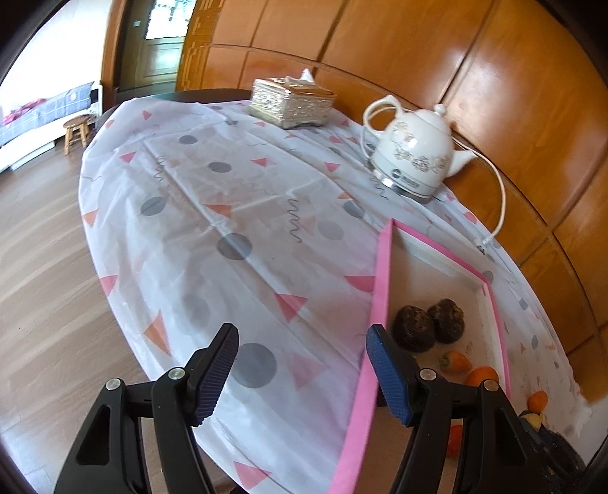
Query: Estimate the distance between the camera and point column 210, row 163.
Result: 26.6 cm
Query: Estimate the distance between the camera and point column 398, row 165.
Result: 35.9 cm
Query: Estimate the distance between the camera and point column 140, row 141.
Result: 25.5 cm
Query: Estimate the distance between the camera and point column 130, row 274.
Result: 15.6 cm
